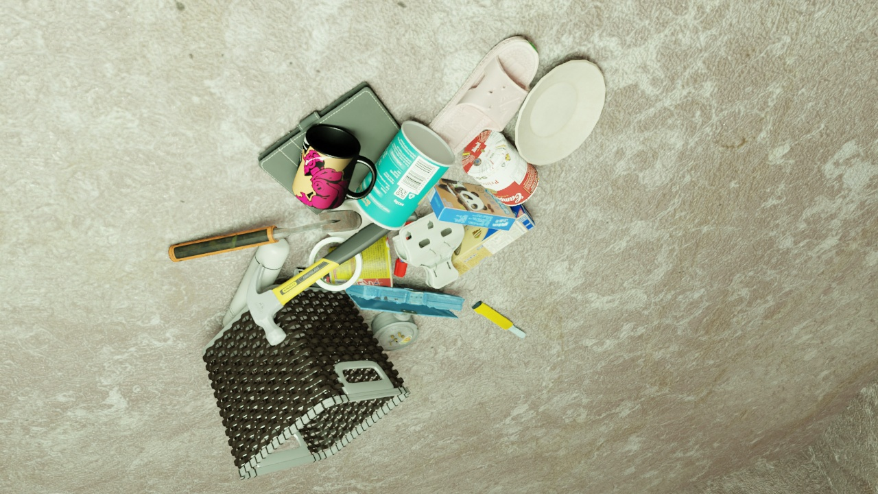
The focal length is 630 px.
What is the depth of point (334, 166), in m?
0.907
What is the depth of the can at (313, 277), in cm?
118.5
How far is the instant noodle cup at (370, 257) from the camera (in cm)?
115.4
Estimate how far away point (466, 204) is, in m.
1.107
